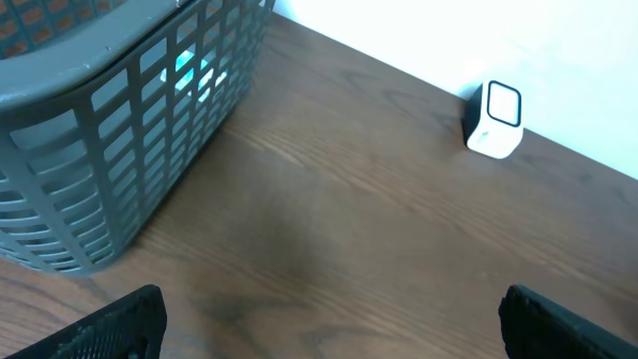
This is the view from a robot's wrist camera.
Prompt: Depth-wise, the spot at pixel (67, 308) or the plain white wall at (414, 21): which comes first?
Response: the spot at pixel (67, 308)

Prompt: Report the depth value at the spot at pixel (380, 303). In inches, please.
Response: 16.1 inches

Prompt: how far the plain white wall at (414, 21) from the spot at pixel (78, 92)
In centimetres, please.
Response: 61.8 centimetres

